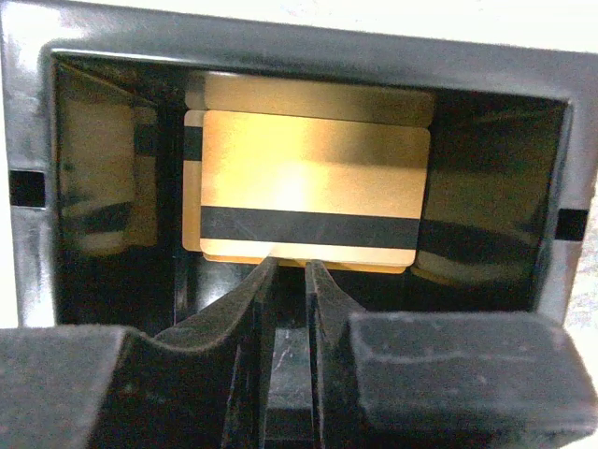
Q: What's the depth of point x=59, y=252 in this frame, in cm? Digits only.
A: 7.5
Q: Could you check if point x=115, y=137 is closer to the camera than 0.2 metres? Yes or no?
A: yes
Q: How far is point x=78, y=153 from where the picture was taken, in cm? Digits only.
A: 7.8
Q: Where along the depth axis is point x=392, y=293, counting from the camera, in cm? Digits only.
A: 15.9
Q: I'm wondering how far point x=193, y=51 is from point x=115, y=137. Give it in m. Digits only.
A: 0.039
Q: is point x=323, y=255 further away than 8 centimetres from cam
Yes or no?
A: yes
